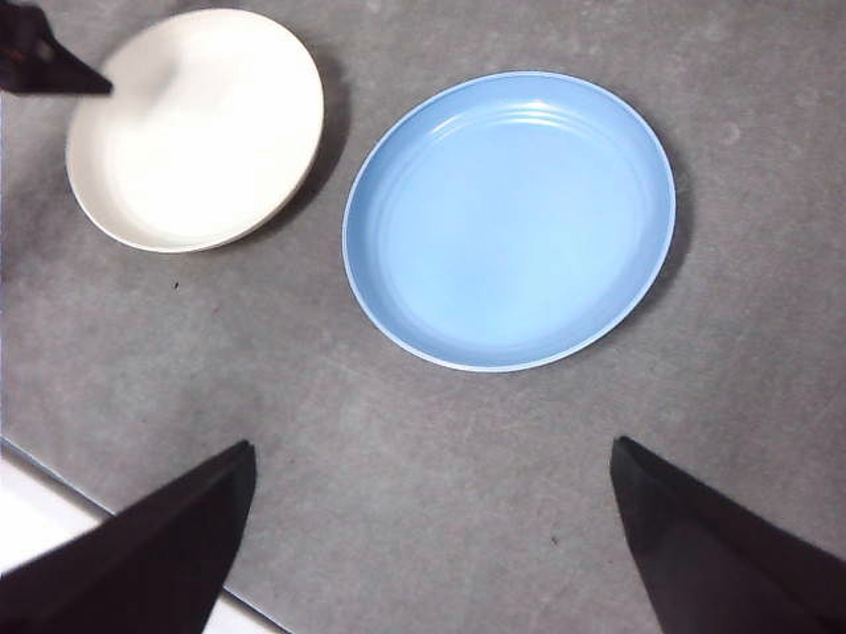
How far is the white plate at <198, 126> from my fingertips (cm)? A rough figure will do.
44 cm
How far is the blue plate at <509, 217> from my fingertips (cm)? A rough figure will do.
27 cm
